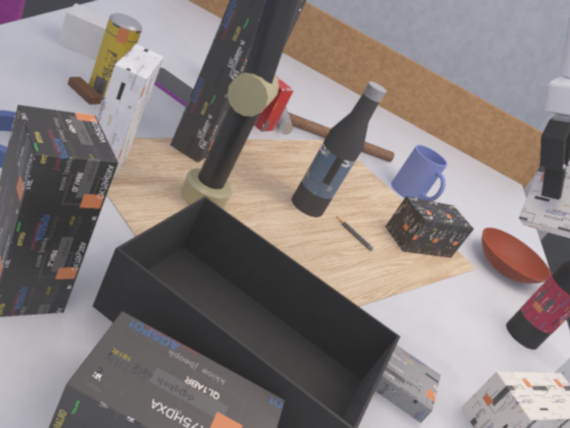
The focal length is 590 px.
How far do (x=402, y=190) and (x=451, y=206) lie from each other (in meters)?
0.144

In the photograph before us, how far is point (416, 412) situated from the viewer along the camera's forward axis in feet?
2.292

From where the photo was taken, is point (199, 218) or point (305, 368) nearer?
point (305, 368)

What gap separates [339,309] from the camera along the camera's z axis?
0.688m

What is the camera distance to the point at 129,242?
0.585m

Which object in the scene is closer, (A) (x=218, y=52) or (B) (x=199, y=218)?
(B) (x=199, y=218)

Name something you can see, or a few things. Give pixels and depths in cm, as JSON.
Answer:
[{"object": "mug", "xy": [420, 174], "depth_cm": 118.1}, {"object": "bottle", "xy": [337, 155], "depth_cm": 91.2}, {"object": "box", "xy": [428, 227], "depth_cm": 99.9}]

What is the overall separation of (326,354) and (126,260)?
28.0cm

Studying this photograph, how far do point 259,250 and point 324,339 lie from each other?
0.132 meters

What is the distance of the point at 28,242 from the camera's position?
0.508 m

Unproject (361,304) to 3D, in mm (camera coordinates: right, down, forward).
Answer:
(107, 128, 838)

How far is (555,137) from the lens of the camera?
0.651m

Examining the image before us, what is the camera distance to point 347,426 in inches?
20.71

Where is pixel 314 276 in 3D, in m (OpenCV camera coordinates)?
(0.034, 0.073, 0.687)

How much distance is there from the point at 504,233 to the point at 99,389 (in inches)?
37.51

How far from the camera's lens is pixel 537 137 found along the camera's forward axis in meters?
1.586

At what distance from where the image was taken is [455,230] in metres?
1.032
